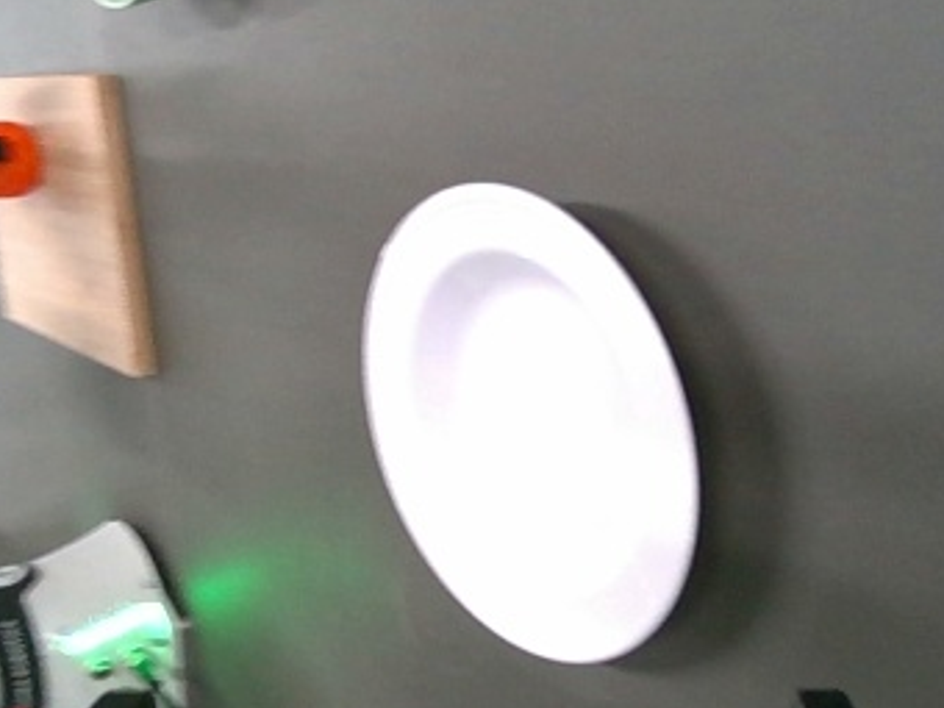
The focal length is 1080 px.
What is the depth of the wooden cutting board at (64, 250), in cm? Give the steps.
Actual size: about 23.9 cm
Opposite edges: (42, 77), (78, 350)
Apparent size = sqrt((78 - 42)^2 + (350 - 77)^2) = 275 px
Depth = focal length * actual size / apparent size = 1080 * 23.9 / 275 = 93.9 cm
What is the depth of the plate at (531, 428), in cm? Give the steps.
Actual size: about 21.4 cm
Opposite edges: (452, 188), (608, 657)
Apparent size = sqrt((608 - 452)^2 + (657 - 188)^2) = 494 px
Depth = focal length * actual size / apparent size = 1080 * 21.4 / 494 = 46.8 cm
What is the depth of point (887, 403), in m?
0.372
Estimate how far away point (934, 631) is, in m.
0.376
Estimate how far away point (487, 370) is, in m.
0.526
